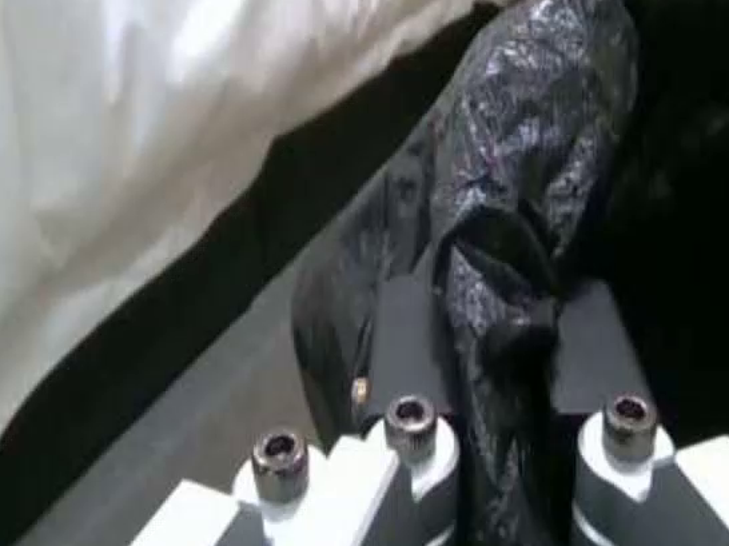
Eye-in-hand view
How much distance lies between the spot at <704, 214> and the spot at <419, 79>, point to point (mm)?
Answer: about 730mm
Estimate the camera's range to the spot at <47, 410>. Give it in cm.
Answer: about 41.3cm
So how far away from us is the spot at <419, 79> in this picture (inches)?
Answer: about 34.5in
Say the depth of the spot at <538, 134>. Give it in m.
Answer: about 0.121m
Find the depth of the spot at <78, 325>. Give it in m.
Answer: about 0.392m
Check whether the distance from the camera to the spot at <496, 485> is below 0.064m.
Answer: no
